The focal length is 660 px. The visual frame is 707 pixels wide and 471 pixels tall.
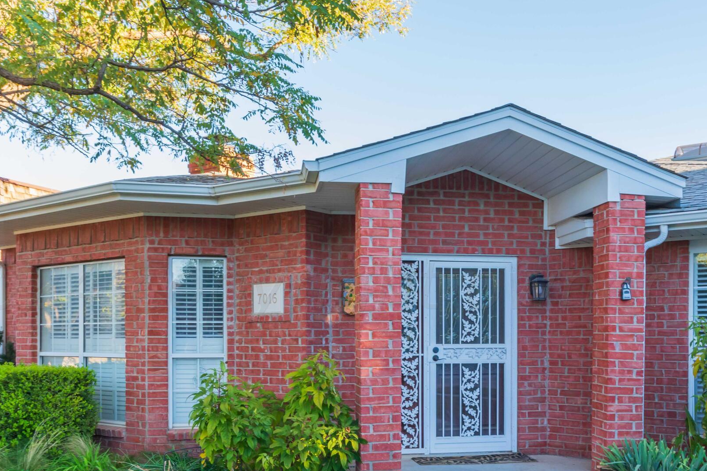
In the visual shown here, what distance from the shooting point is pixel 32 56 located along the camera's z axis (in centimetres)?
620

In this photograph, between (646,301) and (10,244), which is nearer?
(646,301)

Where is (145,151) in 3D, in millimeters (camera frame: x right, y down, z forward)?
(-2102, -834, 7058)

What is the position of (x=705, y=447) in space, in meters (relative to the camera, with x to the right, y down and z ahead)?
(3.32, 2.00, 5.82)

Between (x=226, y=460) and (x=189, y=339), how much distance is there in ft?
6.79

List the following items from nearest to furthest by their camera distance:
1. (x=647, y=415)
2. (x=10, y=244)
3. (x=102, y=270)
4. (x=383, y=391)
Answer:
(x=383, y=391), (x=647, y=415), (x=102, y=270), (x=10, y=244)

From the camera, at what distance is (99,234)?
8.18 meters

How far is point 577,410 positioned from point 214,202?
4.58 m

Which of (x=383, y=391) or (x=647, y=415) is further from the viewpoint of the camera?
(x=647, y=415)

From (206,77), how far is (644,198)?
434cm

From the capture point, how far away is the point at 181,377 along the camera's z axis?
7563mm

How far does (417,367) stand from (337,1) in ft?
12.5

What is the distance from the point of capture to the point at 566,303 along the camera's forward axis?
287 inches

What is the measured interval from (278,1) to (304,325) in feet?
10.3

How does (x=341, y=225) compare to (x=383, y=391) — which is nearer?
(x=383, y=391)

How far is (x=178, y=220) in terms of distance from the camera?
25.2 feet

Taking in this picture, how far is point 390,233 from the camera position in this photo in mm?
5889

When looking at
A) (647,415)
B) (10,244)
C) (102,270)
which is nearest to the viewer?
(647,415)

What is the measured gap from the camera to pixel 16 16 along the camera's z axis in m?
5.32

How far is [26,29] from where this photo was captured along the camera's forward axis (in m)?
5.48

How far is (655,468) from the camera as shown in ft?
17.7

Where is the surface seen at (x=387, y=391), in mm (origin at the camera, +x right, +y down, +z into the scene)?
(309, 1390, 5761)

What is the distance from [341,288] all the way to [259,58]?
2.50 metres
